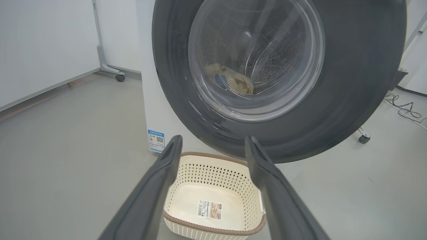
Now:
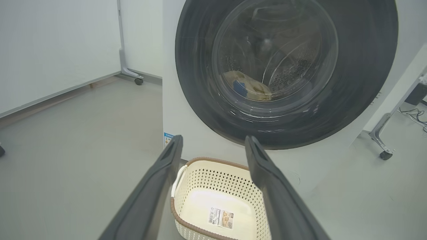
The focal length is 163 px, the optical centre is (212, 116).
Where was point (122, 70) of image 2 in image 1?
[101, 67]
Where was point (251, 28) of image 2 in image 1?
[229, 19]
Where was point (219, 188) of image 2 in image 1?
[206, 181]
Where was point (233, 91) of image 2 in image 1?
[214, 84]
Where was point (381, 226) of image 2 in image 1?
[361, 205]
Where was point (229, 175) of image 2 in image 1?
[215, 168]
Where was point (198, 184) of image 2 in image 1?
[186, 179]
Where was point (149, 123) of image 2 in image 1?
[134, 121]
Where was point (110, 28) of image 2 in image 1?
[85, 23]
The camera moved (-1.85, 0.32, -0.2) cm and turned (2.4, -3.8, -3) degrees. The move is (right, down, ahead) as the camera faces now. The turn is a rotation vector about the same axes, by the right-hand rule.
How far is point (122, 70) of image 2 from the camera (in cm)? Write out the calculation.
In image 1: (101, 67)
Lens distortion: small
Without the rotation = (101, 67) rotated by (-2.4, 3.8, 3) degrees = (120, 71)
Shift in x = 120 - 122 = -2 px, too small to triangulate
Estimated depth ≈ 131.8 cm
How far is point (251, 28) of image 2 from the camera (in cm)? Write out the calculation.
In image 1: (229, 19)
Lens distortion: small
Without the rotation = (229, 19) rotated by (-2.4, 3.8, 3) degrees = (244, 28)
Shift in x = 244 - 251 = -7 px, too small to triangulate
Estimated depth ≈ 41.3 cm
